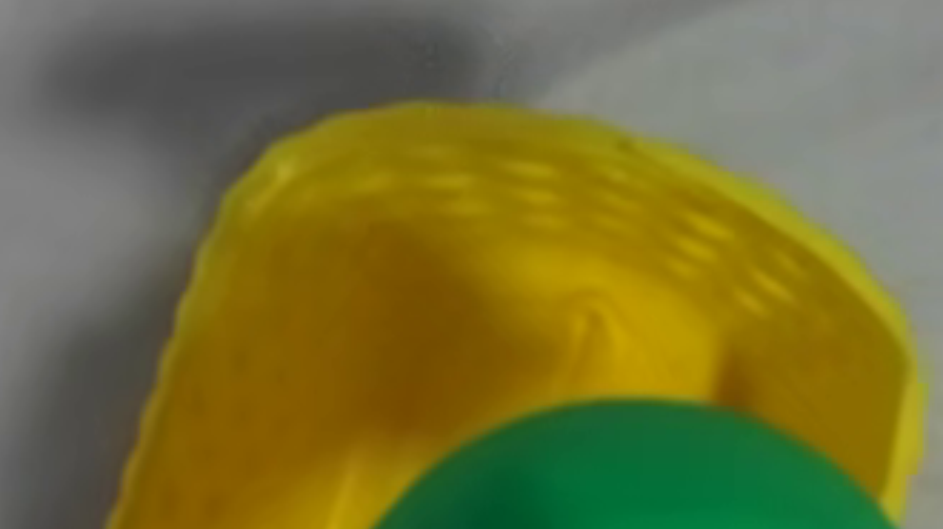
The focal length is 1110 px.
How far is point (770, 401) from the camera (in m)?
0.359
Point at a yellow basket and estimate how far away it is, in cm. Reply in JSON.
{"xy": [464, 321], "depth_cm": 38.3}
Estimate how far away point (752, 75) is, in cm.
39.2
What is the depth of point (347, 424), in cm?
37.6
